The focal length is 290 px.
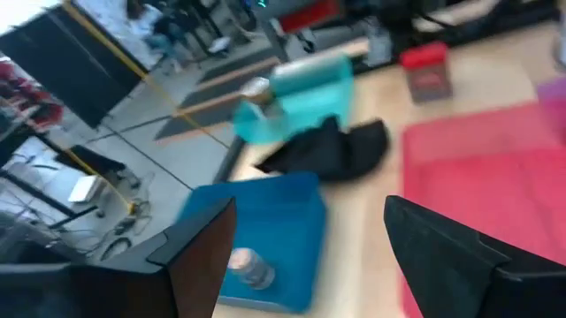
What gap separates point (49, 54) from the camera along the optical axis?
4614 millimetres

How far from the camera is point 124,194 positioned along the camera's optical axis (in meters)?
2.933

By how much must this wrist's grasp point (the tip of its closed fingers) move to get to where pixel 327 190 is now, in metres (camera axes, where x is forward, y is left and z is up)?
(0.362, -0.060, -0.028)

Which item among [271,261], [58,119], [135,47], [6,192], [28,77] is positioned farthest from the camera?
[135,47]

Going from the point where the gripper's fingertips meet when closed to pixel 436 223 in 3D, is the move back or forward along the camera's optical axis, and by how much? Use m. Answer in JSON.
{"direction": "back", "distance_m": 0.031}

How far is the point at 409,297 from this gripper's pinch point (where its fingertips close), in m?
0.207

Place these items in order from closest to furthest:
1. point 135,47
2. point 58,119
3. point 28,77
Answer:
point 28,77 → point 58,119 → point 135,47

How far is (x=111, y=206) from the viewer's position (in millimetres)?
2894

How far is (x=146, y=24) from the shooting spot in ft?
14.182

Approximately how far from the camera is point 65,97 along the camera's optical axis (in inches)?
187.48

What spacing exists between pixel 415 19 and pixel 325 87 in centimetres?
23.2

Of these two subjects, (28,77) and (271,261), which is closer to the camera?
(271,261)

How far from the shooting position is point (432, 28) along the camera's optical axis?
61.9 cm

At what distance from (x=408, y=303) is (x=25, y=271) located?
0.281 metres

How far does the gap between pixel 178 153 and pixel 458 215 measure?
2968 millimetres

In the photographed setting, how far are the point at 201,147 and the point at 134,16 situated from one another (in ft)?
9.127

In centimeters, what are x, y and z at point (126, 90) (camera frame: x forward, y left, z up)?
(563.4, 315.7, 141.3)

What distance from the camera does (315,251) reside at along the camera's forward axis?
380 millimetres

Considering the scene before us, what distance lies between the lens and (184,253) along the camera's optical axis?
63mm

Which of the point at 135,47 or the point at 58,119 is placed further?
the point at 135,47

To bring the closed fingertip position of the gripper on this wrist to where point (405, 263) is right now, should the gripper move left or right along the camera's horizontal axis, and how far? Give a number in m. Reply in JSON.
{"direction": "right", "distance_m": 0.029}

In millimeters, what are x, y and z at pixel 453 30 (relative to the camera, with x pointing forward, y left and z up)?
(586, -348, 272)

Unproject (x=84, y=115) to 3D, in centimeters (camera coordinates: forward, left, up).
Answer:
(495.6, 351.2, 81.3)

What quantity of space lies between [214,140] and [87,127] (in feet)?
11.793

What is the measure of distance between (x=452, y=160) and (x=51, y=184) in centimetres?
453.5

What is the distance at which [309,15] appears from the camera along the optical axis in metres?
2.242
